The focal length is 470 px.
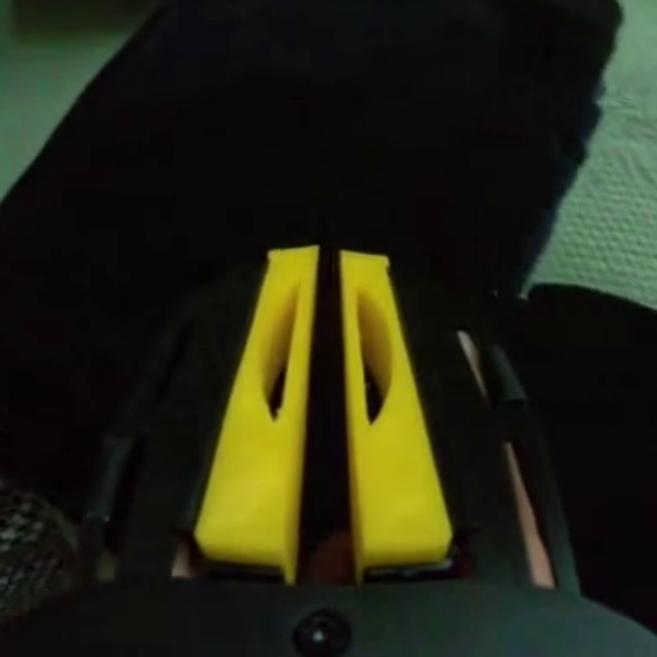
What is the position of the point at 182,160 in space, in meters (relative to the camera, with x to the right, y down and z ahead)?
(-0.081, -0.091, 0.242)

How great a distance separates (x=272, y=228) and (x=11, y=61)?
510 mm

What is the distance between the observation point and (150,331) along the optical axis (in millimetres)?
258

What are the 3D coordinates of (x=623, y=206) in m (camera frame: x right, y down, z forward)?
(0.200, -0.078, 0.276)

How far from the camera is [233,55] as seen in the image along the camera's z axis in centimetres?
24.0

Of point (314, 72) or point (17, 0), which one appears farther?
point (17, 0)

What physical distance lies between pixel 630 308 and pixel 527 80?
15.2 cm

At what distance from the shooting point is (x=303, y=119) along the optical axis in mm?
236

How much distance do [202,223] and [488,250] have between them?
151 mm

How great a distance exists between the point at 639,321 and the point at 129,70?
349mm

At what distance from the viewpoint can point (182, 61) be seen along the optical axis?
0.794 feet

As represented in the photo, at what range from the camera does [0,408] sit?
0.253m

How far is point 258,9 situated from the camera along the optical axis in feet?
0.817

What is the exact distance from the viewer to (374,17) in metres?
0.239

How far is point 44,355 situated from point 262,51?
21.5 cm

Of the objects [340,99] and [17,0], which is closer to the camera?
[340,99]

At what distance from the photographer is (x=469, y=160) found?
22.5 cm

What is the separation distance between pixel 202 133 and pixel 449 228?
0.142m

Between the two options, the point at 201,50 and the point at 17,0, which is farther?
the point at 17,0

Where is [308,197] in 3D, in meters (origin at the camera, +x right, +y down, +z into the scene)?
(-0.011, -0.067, 0.238)

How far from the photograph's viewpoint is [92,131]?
0.242m
